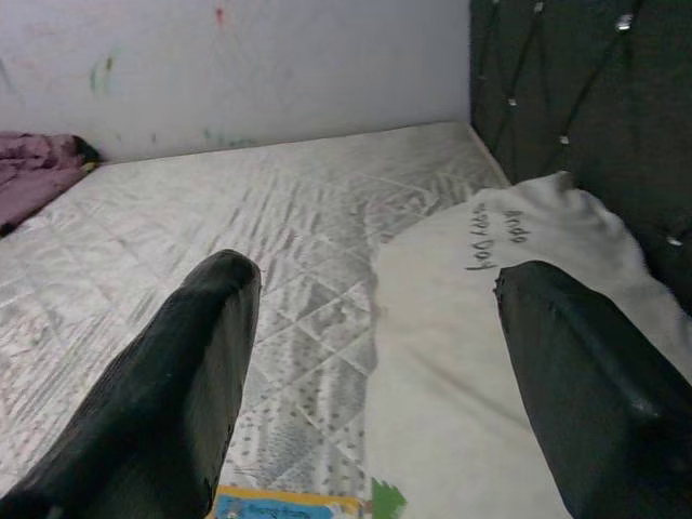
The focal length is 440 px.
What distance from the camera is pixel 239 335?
0.09 meters

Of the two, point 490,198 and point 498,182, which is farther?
point 498,182

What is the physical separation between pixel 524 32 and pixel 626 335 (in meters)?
0.87

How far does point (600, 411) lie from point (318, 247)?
81.2cm

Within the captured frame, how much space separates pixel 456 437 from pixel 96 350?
603mm

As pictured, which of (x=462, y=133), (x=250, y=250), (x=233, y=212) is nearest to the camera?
(x=250, y=250)

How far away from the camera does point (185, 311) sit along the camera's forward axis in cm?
7.2

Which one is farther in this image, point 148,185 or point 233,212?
point 148,185

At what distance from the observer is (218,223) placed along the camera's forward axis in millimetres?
1016

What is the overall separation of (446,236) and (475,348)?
205 mm

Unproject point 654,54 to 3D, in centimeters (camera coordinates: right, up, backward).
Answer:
(31.1, 20.2, -44.4)

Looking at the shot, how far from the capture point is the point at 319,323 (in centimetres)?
68.8

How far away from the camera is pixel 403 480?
0.36 meters

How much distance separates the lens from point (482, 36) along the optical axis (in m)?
1.07

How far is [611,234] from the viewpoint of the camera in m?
0.50

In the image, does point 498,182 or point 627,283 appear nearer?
point 627,283

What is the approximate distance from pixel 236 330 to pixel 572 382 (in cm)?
5.9

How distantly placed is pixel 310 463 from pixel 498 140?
0.82 m

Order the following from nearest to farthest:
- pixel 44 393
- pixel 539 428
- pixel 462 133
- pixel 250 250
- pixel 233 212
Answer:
pixel 539 428
pixel 44 393
pixel 250 250
pixel 233 212
pixel 462 133

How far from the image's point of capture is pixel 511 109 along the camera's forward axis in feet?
2.95

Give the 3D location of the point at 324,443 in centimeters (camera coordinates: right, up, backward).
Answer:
(-2.4, -22.0, -51.7)

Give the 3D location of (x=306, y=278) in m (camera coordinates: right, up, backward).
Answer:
(-0.069, -0.041, -0.791)

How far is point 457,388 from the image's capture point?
37.4 cm
